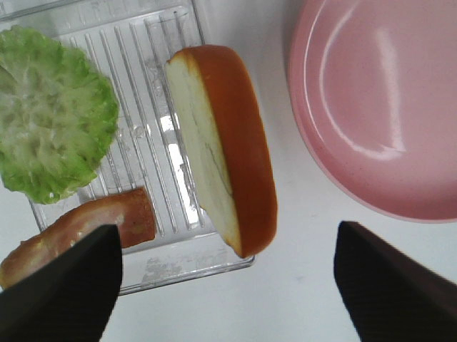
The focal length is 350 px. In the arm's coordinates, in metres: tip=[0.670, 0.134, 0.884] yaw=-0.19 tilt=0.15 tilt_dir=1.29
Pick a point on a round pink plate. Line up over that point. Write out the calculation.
Round pink plate: pixel (385, 100)
Going straight down, the gripper lands at: (225, 217)
Error right in the image ≈ 0.120 m
Error up in the image ≈ 0.044 m
Image right, in the arm's axes = (cos(yaw), sin(yaw)) = (cos(-0.19), sin(-0.19)) = (0.982, -0.189)
Image up, in the arm's axes = (-sin(yaw), cos(yaw)) = (0.189, 0.982)
Move = error right × image right + error up × image up = 0.120 × (0.982, -0.189) + 0.044 × (0.189, 0.982) = (0.126, 0.021) m
Goal = tip + move = (0.670, 0.134) + (0.126, 0.021) = (0.796, 0.155) m
Distance to move = √(0.126² + 0.021²) = 0.128 m
Already lined up (within 0.02 m)? 0.128 ≥ 0.02, so no
